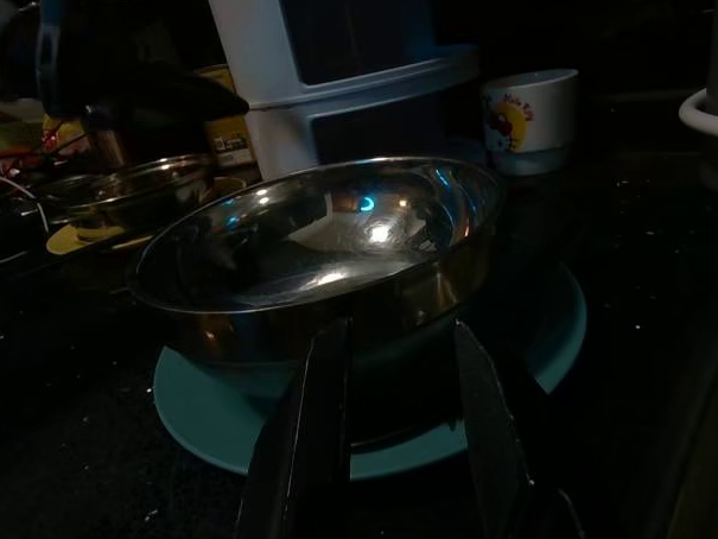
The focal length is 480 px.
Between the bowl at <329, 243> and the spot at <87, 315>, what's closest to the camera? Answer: The bowl at <329, 243>.
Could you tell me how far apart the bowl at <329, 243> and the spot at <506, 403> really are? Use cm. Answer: I'd say 19.8 centimeters.
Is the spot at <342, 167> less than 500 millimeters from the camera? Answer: Yes
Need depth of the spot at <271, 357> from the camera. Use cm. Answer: Approximately 15.9 centimeters.
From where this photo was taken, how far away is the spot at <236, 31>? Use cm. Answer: The depth is 39.7 centimeters.
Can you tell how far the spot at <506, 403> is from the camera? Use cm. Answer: I'd say 7.8 centimeters.
